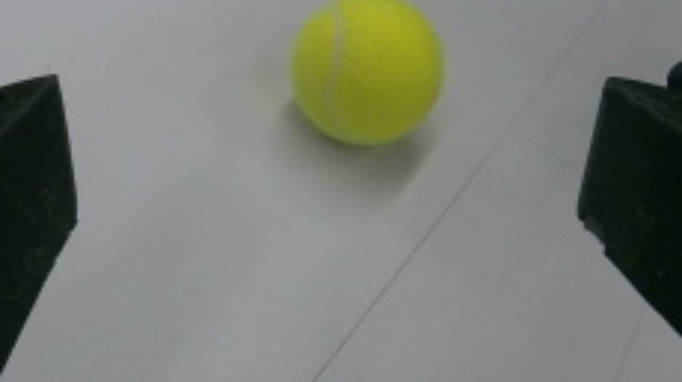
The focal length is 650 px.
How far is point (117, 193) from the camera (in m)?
0.263
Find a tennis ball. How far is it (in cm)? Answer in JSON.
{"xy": [369, 57], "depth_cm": 25.6}
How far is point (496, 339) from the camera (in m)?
0.255
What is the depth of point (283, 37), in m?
0.342
